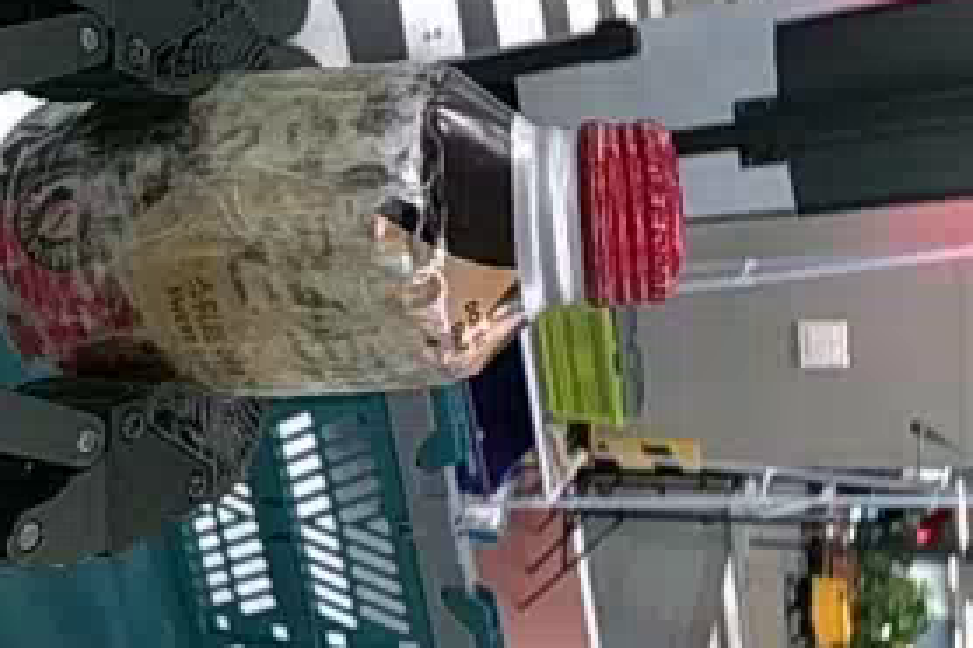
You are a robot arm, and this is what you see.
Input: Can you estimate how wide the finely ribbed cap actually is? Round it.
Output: About 2 centimetres.
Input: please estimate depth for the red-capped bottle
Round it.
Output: About 13 centimetres.
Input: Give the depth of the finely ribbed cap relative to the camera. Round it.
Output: About 15 centimetres.
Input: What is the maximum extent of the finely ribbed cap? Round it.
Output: About 4 centimetres.
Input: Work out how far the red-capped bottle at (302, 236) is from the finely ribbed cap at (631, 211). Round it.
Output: About 6 centimetres.
